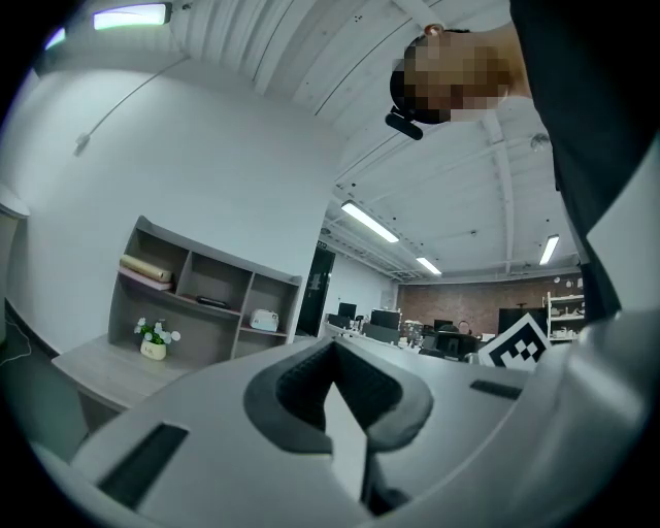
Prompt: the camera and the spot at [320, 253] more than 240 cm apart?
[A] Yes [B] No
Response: A

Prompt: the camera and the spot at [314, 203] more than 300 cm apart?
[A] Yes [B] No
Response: B

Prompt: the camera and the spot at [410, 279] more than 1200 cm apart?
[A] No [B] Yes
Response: A

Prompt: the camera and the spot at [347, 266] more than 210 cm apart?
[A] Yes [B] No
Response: A

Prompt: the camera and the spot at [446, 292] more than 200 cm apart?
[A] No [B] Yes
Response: B

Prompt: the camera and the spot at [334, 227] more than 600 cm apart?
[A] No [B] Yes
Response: A

